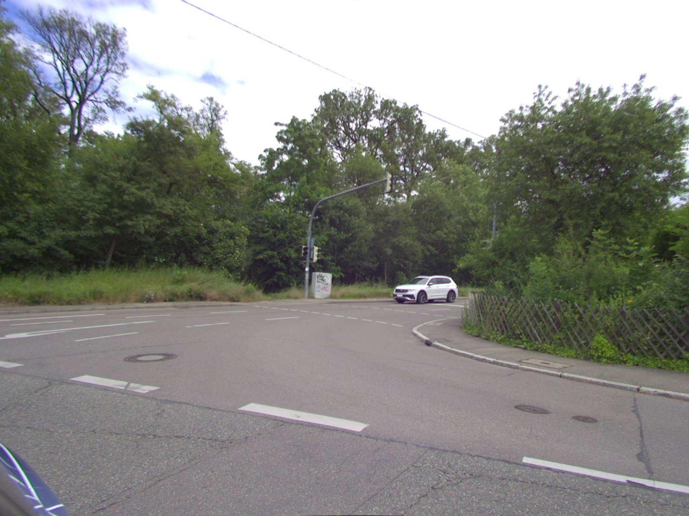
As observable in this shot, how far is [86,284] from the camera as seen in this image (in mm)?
18772

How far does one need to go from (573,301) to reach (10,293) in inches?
729

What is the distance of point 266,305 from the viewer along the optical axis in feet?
71.1

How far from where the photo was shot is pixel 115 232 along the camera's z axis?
21174 millimetres

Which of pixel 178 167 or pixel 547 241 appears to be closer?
pixel 547 241

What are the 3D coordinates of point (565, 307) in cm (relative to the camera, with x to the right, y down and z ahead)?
(458, 100, 875)

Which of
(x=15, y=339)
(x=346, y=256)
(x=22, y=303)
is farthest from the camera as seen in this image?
(x=346, y=256)

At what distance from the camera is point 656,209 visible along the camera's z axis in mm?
11703

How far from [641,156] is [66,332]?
1491 cm

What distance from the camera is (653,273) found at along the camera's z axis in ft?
29.4

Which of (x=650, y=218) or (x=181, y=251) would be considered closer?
(x=650, y=218)

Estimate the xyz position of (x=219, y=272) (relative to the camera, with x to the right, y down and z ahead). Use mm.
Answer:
(-6979, 817, 24362)

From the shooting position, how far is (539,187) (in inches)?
492

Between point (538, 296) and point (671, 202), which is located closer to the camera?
point (538, 296)

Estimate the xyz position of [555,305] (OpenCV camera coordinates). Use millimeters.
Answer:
(4463, 976, 8912)

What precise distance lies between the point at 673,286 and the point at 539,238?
179 inches

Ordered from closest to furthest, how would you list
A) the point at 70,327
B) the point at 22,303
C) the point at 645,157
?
the point at 645,157 < the point at 70,327 < the point at 22,303

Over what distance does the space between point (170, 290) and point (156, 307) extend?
5.67ft

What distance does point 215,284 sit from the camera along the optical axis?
70.6ft

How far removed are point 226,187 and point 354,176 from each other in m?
13.0

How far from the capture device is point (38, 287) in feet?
57.4

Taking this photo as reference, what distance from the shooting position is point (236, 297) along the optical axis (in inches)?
850

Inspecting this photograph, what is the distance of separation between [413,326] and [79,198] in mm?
16404
